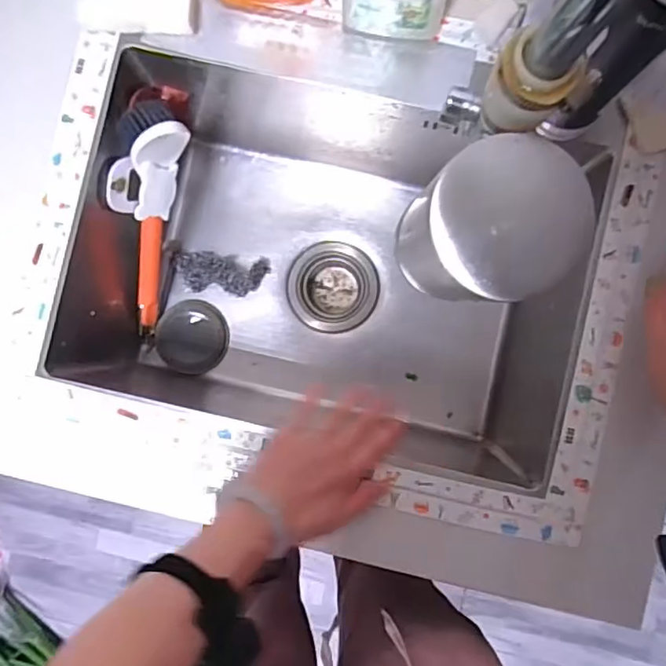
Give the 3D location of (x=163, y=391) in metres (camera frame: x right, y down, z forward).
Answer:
(-0.205, 0.071, 0.697)

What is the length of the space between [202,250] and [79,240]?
195 millimetres

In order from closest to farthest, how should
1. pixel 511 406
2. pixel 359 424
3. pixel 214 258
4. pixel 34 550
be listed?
pixel 359 424, pixel 511 406, pixel 214 258, pixel 34 550

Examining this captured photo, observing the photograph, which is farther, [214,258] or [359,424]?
[214,258]

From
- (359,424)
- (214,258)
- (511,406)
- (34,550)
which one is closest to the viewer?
(359,424)

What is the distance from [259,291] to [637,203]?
41.3 cm

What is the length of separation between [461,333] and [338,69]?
1.075 ft

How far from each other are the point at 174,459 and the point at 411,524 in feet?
0.707

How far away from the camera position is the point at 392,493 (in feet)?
1.643

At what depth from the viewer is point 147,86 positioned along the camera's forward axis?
564mm

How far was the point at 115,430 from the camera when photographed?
1.685 feet

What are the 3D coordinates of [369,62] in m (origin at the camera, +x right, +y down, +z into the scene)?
(0.040, -0.297, 0.634)

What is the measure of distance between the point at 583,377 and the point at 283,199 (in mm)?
396

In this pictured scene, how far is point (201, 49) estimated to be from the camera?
0.540 metres

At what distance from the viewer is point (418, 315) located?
69.3 cm

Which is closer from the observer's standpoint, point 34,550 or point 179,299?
point 179,299

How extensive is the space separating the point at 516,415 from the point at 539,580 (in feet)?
0.544

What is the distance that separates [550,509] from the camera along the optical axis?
49.5 cm

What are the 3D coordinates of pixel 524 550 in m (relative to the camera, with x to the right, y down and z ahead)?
(0.169, 0.193, 0.511)

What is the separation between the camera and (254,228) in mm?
709

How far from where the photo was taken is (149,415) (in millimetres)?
510

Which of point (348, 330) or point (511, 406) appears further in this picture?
point (348, 330)

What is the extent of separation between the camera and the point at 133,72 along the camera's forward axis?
21.70 inches
